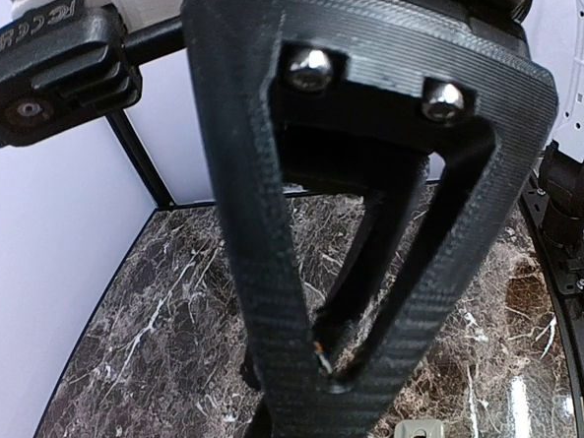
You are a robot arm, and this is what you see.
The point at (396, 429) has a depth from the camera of 267mm.
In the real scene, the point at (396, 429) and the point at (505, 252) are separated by 271mm, point to point.
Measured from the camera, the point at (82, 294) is 539mm away.
